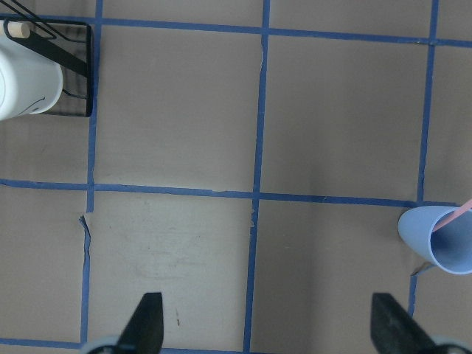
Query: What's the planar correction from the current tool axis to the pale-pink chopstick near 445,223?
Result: Shift 24.1 centimetres right and 2.7 centimetres down.
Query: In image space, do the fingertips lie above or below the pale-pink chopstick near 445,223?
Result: The fingertips appear below the pale-pink chopstick near 445,223 in the picture.
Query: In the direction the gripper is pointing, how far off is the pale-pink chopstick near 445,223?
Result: I'd say 26.2 centimetres.
